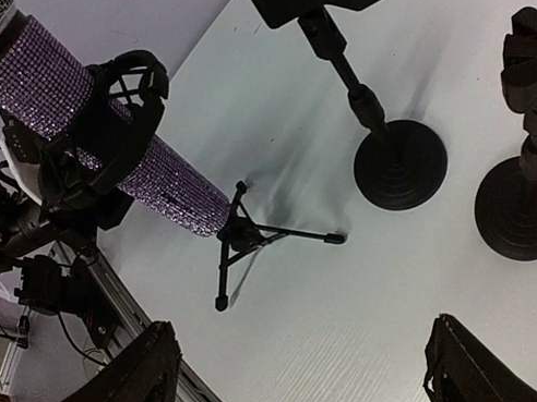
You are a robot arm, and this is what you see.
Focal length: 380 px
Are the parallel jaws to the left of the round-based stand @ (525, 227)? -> yes
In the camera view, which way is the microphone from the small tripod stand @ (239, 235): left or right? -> left
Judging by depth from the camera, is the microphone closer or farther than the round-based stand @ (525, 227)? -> closer
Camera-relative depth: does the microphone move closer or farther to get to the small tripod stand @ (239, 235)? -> farther
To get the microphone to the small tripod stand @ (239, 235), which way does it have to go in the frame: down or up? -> down
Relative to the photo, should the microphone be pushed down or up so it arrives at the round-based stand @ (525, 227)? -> down
